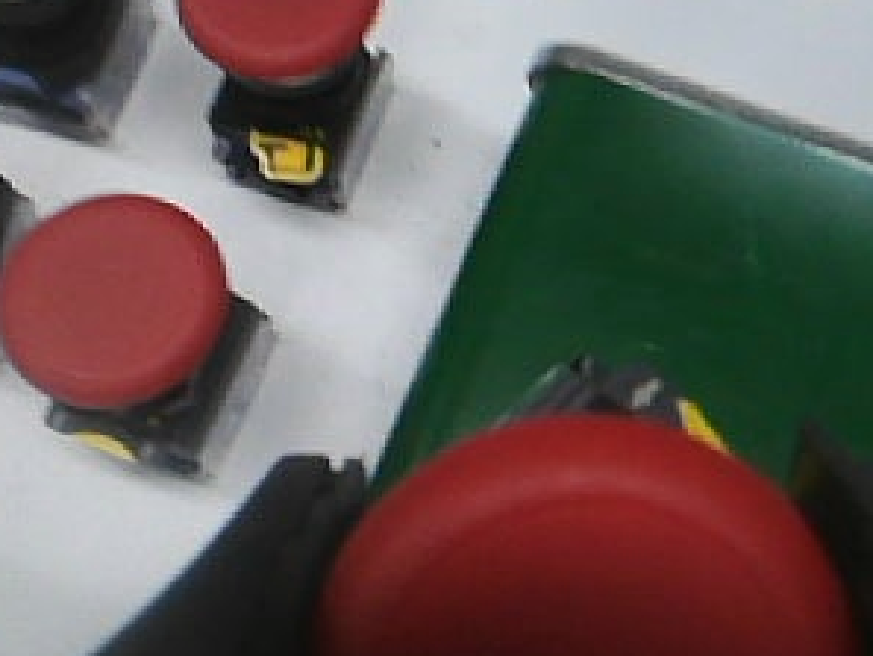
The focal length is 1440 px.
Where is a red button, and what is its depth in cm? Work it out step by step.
Pixel: (116, 289)
Edges: (0, 330), (225, 274)
Size in pixels = √((225 − 0)² + (330 − 274)²) = 232 px
True size ≈ 3.8 cm
Distance = focal length × true size / size in pixels = 1440 × 3.8 / 232 = 23.6 cm
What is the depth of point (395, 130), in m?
0.34
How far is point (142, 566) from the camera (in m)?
0.30
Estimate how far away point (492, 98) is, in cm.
34.3
